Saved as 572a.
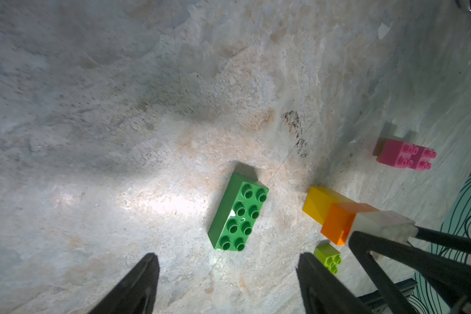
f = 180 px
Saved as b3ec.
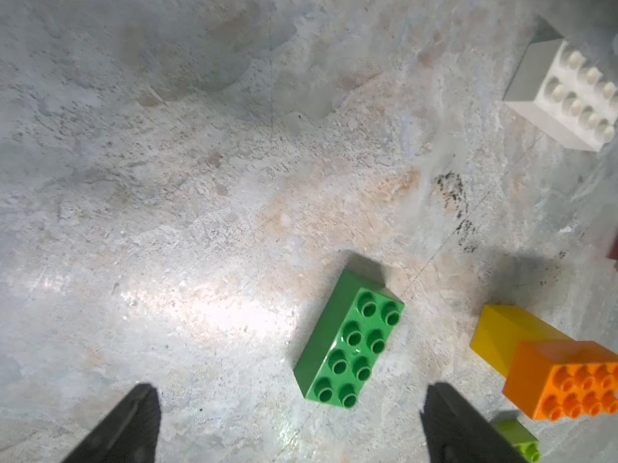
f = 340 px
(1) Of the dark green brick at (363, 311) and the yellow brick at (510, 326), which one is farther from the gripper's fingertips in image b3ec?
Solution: yellow brick
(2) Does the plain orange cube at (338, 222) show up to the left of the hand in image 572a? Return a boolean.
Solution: False
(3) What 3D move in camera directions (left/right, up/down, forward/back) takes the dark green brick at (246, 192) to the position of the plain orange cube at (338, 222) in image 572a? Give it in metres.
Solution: right by 0.094 / down by 0.031 / forward by 0.019
